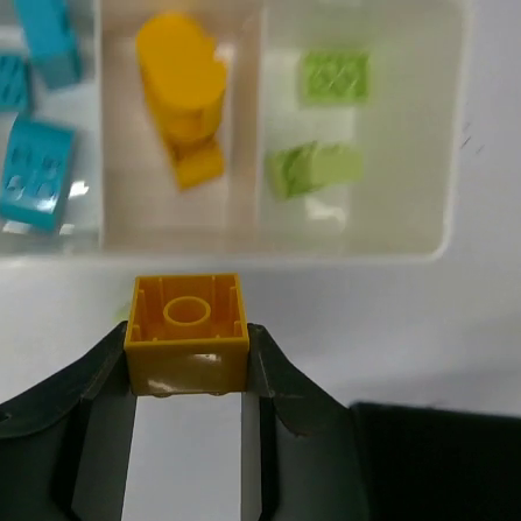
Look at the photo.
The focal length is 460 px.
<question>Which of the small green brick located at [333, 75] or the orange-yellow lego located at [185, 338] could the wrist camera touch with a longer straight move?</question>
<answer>the small green brick</answer>
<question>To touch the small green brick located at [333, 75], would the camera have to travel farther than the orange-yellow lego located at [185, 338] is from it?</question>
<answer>yes</answer>
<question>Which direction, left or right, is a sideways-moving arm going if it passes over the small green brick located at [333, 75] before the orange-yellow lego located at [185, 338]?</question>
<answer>left</answer>
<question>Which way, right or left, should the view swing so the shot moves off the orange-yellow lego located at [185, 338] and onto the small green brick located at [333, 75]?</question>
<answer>right</answer>
